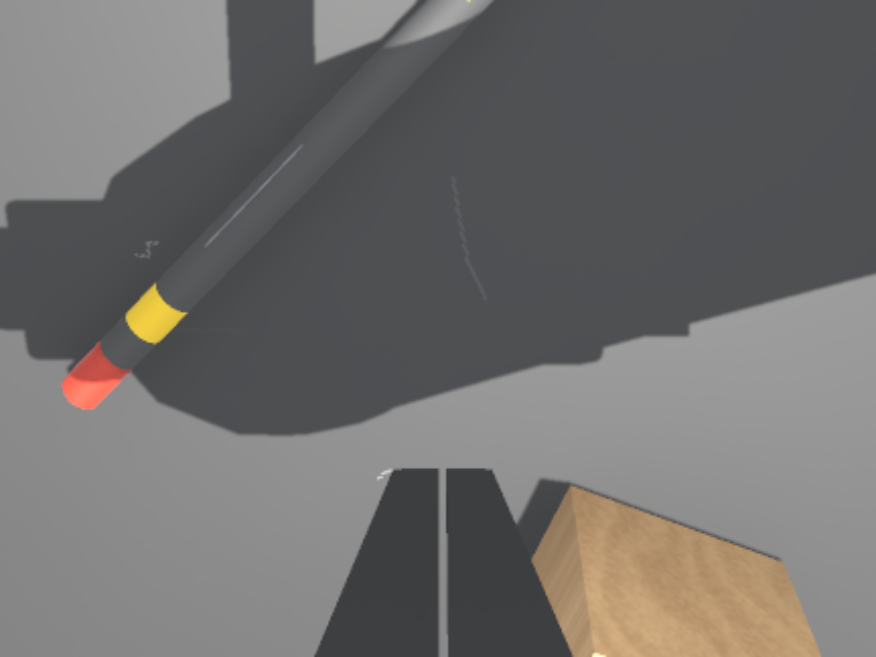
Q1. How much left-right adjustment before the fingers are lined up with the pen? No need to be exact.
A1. Something like 25mm to the left.

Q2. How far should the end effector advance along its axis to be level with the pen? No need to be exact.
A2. 61mm in the pointing direction.

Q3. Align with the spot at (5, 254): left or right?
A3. Going by the photo, left.

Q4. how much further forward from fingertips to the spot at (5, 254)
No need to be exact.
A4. Looks like 70mm.

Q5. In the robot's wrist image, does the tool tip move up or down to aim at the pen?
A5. It has to go up to point at the pen.

